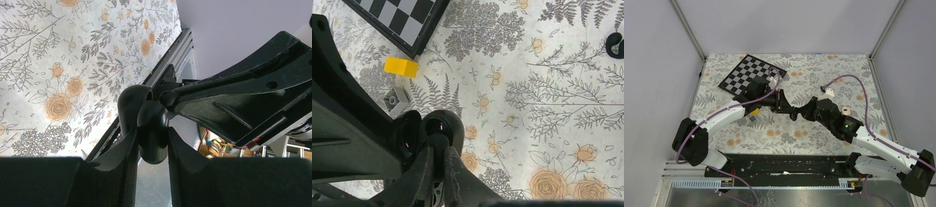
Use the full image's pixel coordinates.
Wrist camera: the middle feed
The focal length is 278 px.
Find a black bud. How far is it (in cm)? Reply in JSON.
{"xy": [620, 45], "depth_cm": 26.0}
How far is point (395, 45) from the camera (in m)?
0.442
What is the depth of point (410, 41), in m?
0.422
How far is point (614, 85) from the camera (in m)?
0.269
